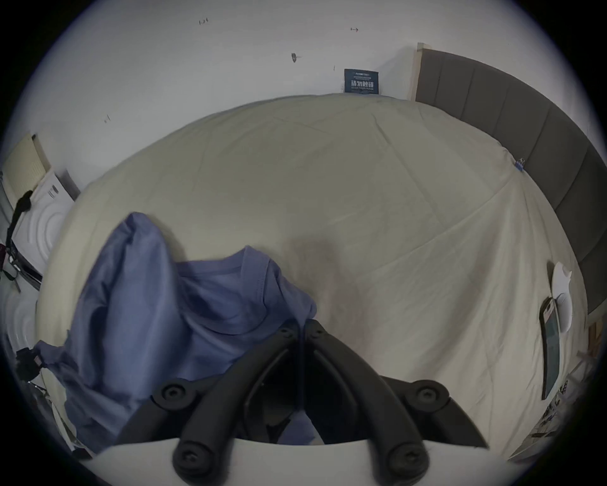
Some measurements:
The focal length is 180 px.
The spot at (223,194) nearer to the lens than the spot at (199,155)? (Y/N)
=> Y
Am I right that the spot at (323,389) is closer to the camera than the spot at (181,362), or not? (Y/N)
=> Y
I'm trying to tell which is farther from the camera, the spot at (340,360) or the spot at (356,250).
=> spot at (356,250)
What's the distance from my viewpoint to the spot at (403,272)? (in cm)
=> 14.6
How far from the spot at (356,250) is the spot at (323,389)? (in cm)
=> 12.2
